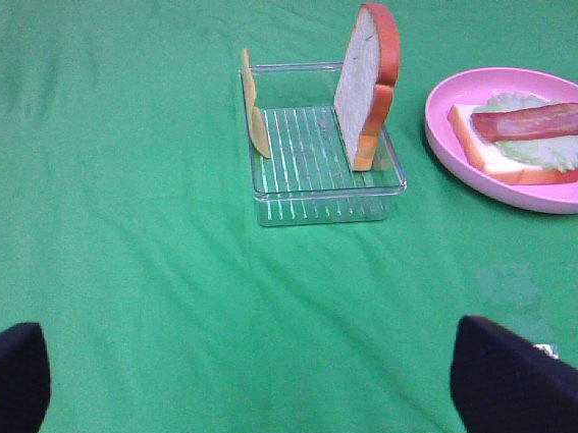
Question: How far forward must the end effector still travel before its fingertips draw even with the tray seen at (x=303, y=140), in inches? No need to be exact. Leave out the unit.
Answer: 17

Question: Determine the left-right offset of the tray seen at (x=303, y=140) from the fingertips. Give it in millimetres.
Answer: right by 63

